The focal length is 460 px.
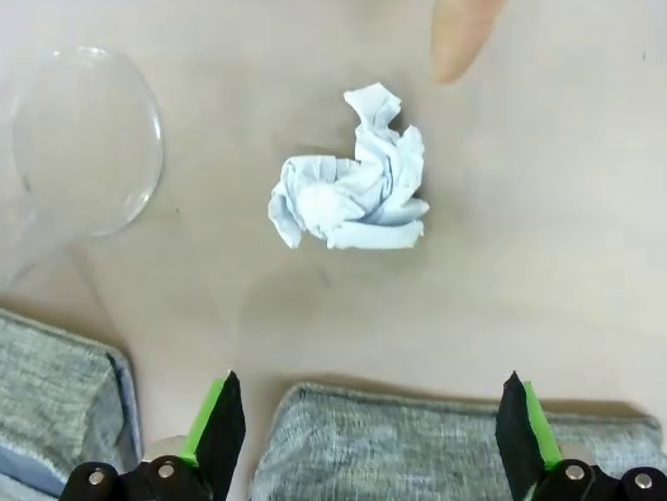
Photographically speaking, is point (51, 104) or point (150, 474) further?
point (51, 104)

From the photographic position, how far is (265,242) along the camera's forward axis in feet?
0.67

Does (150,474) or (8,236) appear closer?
(150,474)

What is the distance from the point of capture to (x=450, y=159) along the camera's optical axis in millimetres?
202

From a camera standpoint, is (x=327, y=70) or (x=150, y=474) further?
(x=327, y=70)

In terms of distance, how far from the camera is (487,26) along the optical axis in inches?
7.24

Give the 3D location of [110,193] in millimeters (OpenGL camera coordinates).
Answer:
(-98, 26, -187)

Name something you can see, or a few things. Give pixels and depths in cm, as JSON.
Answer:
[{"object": "crumpled white tissue", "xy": [353, 193], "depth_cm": 19.7}]

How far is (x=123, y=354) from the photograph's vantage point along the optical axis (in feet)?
0.69

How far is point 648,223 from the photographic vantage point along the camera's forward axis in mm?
227

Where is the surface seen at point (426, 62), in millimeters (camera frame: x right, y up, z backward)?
(40, 82, -187)

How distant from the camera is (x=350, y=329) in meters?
0.22

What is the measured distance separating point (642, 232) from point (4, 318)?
358 mm

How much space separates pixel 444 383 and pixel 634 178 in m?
0.16

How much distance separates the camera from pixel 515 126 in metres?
0.20

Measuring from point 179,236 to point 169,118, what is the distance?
52 millimetres

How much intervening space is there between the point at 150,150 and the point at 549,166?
18.6 centimetres

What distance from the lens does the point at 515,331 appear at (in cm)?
23.6
